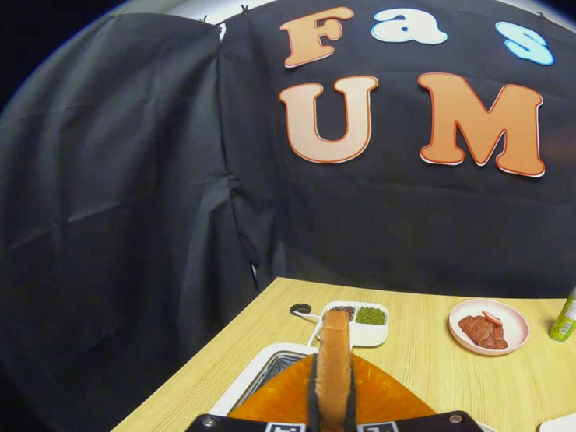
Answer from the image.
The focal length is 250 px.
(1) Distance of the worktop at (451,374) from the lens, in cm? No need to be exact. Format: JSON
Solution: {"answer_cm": 30}
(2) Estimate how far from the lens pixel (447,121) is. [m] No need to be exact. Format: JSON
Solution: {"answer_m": 0.53}
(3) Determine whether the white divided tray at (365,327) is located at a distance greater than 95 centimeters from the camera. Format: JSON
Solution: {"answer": false}
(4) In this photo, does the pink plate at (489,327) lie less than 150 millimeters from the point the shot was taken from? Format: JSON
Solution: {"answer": false}
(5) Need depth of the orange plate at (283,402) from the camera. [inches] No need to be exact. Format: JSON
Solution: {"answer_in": 3}
